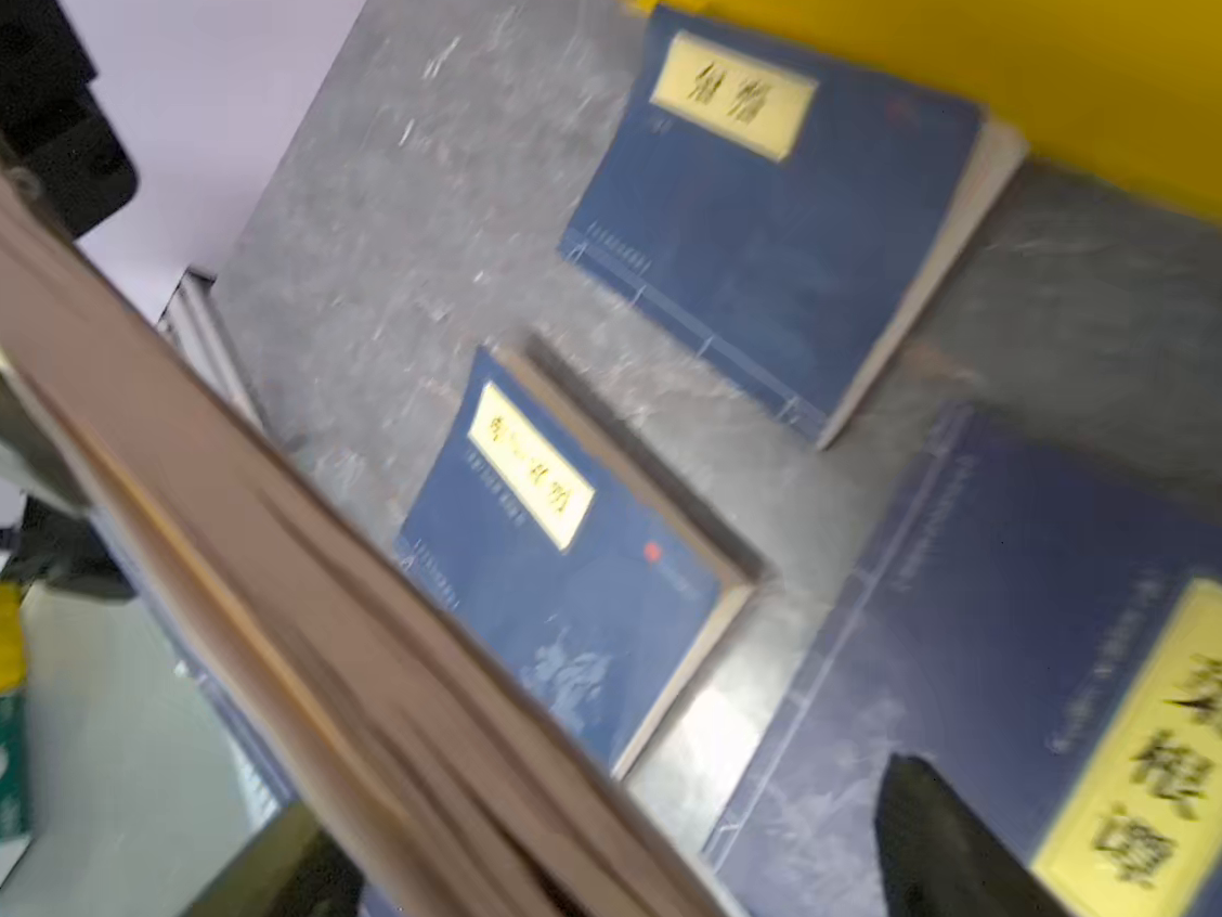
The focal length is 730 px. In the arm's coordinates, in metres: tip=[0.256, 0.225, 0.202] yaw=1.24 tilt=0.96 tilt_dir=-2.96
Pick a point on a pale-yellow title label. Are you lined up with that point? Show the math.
Pale-yellow title label: at (555, 492)
Spot straight below the gripper: (943, 719)
Gap right in the image ≈ -0.159 m
Gap up in the image ≈ 0.086 m
Image right, in the arm's axes = (cos(yaw), sin(yaw)) = (cos(1.24), sin(1.24)) = (0.325, 0.946)
Image up, in the arm's axes = (-sin(yaw), cos(yaw)) = (-0.946, 0.325)
Move = gap right × image right + gap up × image up = -0.159 × (0.325, 0.946) + 0.086 × (-0.946, 0.325) = (-0.133, -0.122) m
Target = tip + move = (0.256, 0.225) + (-0.133, -0.122) = (0.123, 0.103) m
Length of the move = √((-0.133)² + (-0.122)²) = 0.180 m
Lined up (within 0.02 m)? 0.180 ≥ 0.02, so no
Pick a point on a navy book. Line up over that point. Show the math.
Navy book: at (793, 189)
Spot straight below the gripper: (943, 719)
Gap right in the image ≈ -0.031 m
Gap up in the image ≈ 0.193 m
Image right, in the arm's axes = (cos(yaw), sin(yaw)) = (cos(1.24), sin(1.24)) = (0.325, 0.946)
Image up, in the arm's axes = (-sin(yaw), cos(yaw)) = (-0.946, 0.325)
Move = gap right × image right + gap up × image up = -0.031 × (0.325, 0.946) + 0.193 × (-0.946, 0.325) = (-0.193, 0.033) m
Target = tip + move = (0.256, 0.225) + (-0.193, 0.033) = (0.063, 0.258) m
Length of the move = √((-0.193)² + 0.033²) = 0.196 m
Lined up before moving (within 0.02 m)? 0.196 ≥ 0.02, so no
